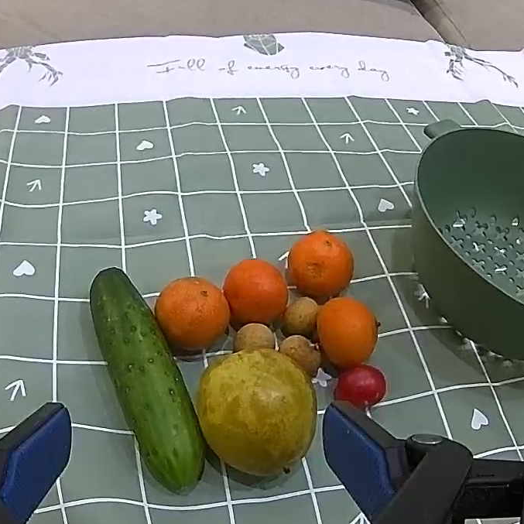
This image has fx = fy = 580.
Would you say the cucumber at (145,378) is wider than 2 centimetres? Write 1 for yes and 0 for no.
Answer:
1
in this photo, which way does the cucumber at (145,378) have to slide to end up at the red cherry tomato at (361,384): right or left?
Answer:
right
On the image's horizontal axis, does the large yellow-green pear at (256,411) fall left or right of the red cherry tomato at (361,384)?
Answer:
left
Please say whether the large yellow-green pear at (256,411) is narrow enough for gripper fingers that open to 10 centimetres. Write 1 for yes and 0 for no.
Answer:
1
